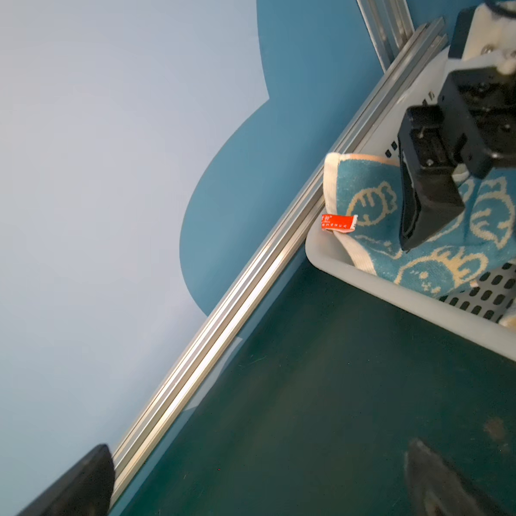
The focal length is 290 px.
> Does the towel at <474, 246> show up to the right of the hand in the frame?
Yep.
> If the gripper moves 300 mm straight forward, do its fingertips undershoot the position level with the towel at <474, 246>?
Nope.
